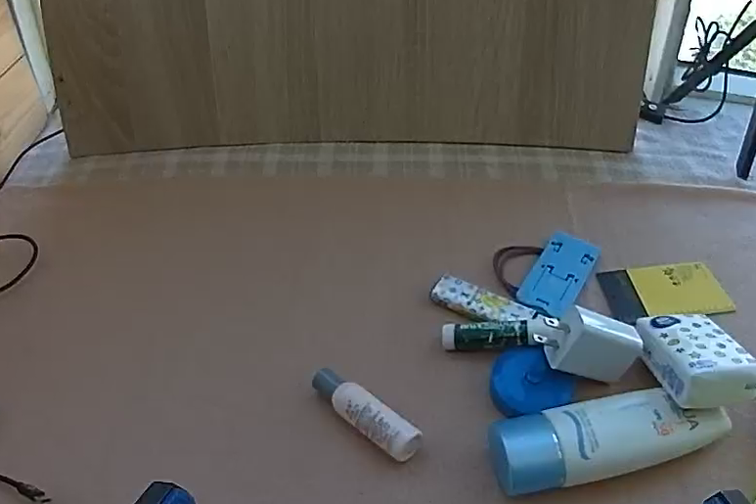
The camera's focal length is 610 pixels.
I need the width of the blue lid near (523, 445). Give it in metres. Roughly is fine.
about 0.04 metres

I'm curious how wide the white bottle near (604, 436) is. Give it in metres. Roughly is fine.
about 0.05 metres

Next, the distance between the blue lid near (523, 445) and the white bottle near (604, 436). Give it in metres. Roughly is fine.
about 0.05 metres

